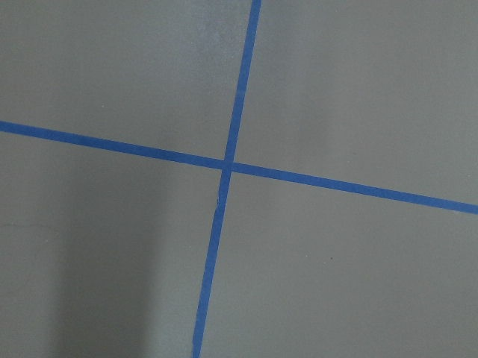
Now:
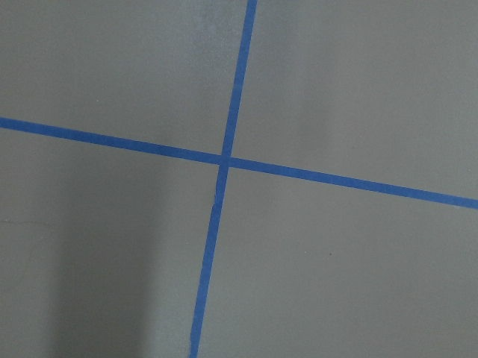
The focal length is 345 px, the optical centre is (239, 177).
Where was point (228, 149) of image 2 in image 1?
[230, 154]
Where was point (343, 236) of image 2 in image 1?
[344, 240]
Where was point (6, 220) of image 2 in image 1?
[12, 223]
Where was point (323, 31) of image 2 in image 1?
[324, 39]
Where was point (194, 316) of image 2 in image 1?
[196, 319]
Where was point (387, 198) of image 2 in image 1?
[387, 203]
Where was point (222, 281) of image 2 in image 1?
[225, 285]
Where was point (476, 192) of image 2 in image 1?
[475, 197]
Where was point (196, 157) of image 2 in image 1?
[199, 162]
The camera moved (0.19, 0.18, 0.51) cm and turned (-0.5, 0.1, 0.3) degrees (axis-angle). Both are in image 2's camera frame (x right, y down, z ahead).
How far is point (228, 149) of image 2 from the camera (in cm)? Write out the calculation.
Match in image 1: (230, 154)
Lens distortion: small
Without the rotation = (230, 154) rotated by (0.5, -0.1, -0.3) degrees = (229, 151)
Disparity in y = 151 - 149 = 2 px, too small to triangulate
Depth by eye ≈ 35.5 cm
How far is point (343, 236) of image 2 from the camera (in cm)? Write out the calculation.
Match in image 1: (344, 240)
Lens distortion: small
Without the rotation = (344, 240) rotated by (0.5, -0.1, -0.3) degrees = (344, 236)
Disparity in x = 344 - 343 = 1 px, too small to triangulate
Depth by eye ≈ 36.5 cm
